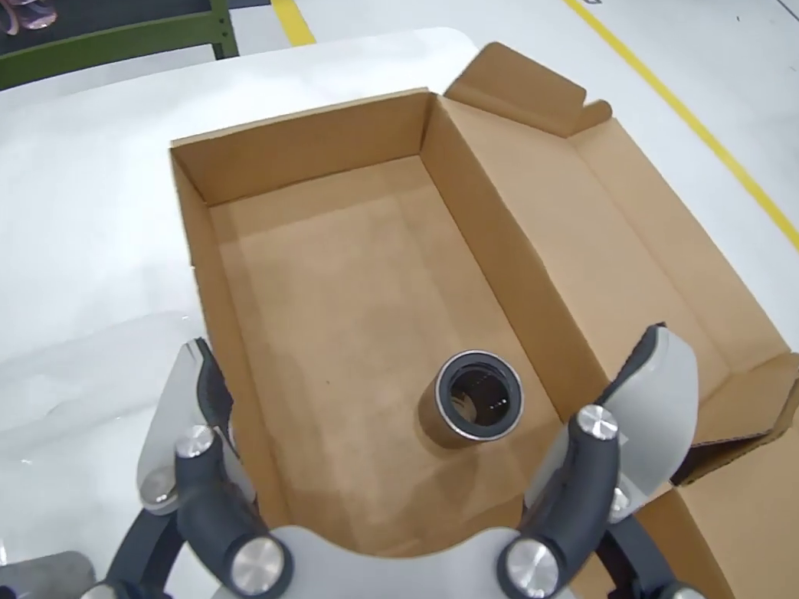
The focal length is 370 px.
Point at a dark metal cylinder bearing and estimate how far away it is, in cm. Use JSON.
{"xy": [473, 401], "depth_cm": 24.2}
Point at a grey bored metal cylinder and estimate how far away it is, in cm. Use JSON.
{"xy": [37, 592], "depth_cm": 16.9}
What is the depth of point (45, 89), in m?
1.131
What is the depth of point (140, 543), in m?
0.075
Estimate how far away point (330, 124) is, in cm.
29.3
